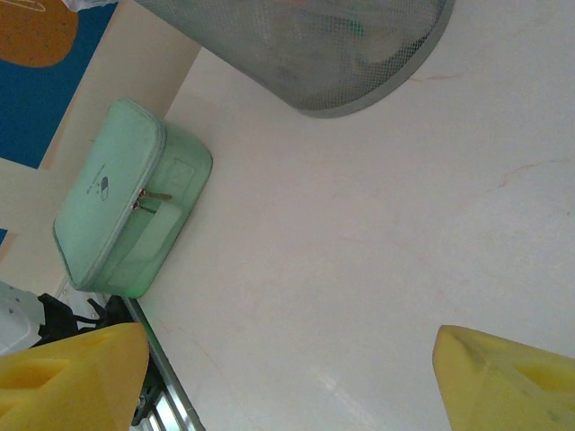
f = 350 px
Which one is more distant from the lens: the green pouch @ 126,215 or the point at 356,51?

the green pouch @ 126,215

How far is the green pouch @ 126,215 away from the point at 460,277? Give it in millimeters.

around 371 mm

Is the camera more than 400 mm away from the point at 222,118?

yes

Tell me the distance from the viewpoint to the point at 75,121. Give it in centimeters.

around 60.4 cm

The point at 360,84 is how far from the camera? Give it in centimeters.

around 31.3 cm

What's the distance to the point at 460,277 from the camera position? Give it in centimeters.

around 25.3 cm

